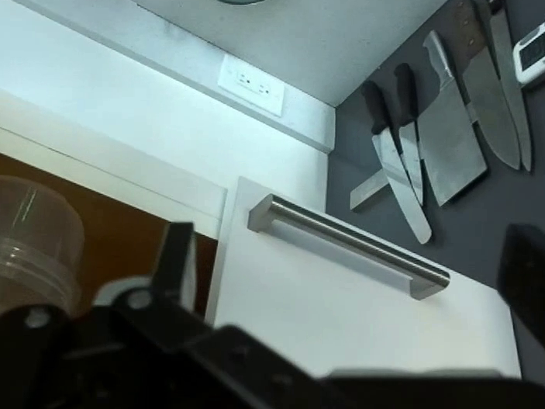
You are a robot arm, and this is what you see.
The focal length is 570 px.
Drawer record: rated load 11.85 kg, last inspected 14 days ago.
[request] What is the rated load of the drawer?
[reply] The drawer's rated load is 11.85 kg.
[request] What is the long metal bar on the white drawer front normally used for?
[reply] Pulling the drawer open or shut.
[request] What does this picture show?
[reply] It shows a kitchen area seen from above, with a white drawer front that has a metal handle, and several knives lying on a dark surface.
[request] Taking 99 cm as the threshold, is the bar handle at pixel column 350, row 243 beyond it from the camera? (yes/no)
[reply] No
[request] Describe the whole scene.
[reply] A white drawer with a brushed metal handle stands open, with a clear plastic container to its left over a brown surface. Several knives and a cleaver lie on a dark surface at the upper right, and a white power outlet is on the panel near the top. Dark, blurry gripper parts fill the bottom and right edges.
